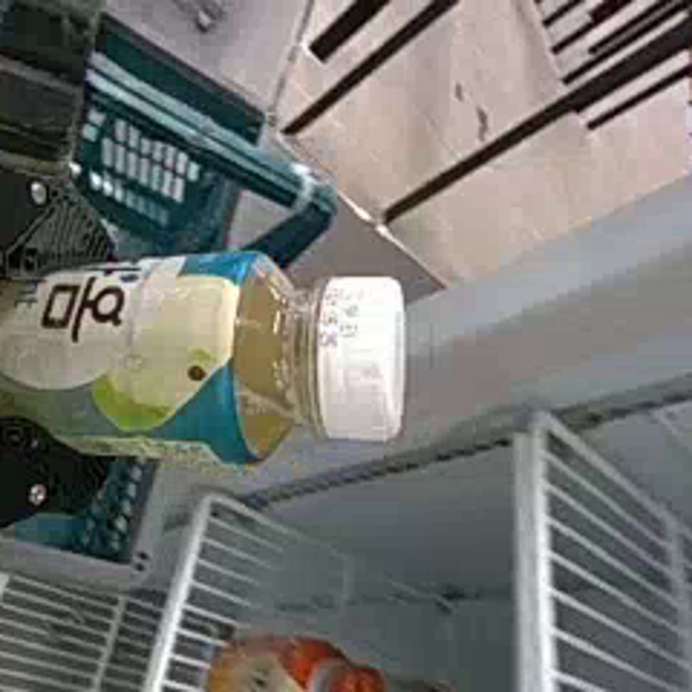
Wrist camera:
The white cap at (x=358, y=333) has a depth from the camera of 14 cm.
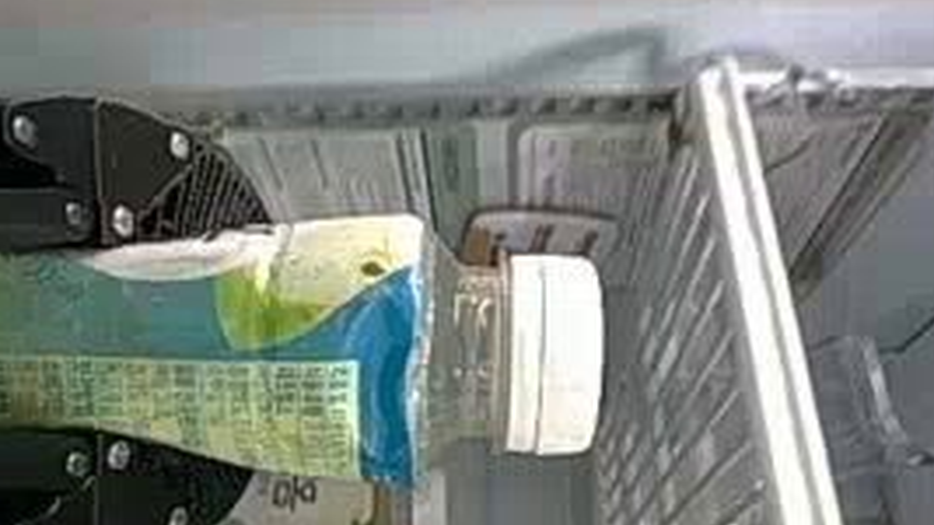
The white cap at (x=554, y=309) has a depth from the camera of 15 cm.
